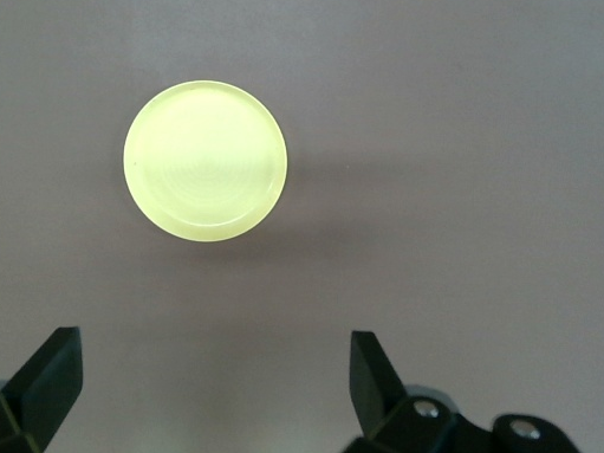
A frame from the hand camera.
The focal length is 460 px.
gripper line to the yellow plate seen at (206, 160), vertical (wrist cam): 3.2 centimeters up.
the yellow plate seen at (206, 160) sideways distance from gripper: 3.7 centimeters to the left.
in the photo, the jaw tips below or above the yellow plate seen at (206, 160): Below.
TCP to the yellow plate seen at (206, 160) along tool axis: 37.8 centimeters.
